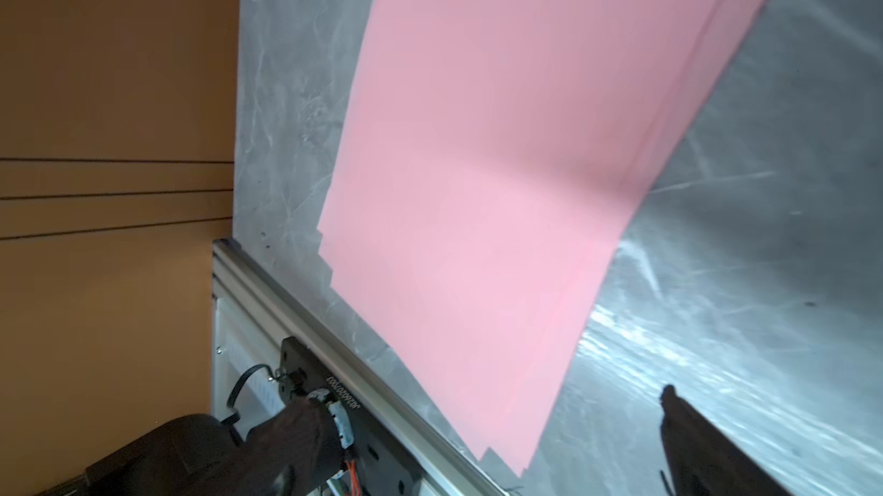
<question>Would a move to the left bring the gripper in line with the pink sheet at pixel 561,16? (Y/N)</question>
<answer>N</answer>
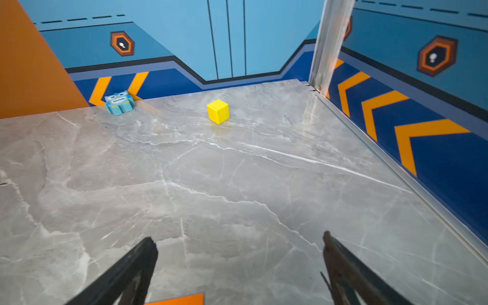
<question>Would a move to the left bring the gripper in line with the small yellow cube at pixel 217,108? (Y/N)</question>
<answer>Y</answer>
